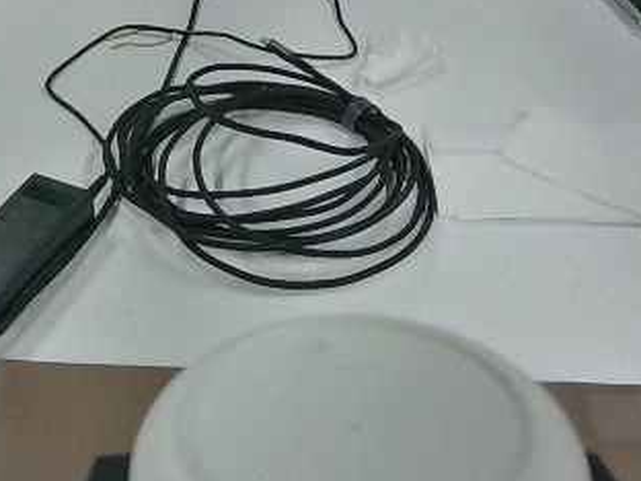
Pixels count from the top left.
which farther pixel <89, 260> or pixel <592, 48>: pixel <592, 48>
Euclidean pixel <592, 48>–pixel <533, 297>: 0.309 m
lens-to-pixel <533, 297> distance: 0.609 m
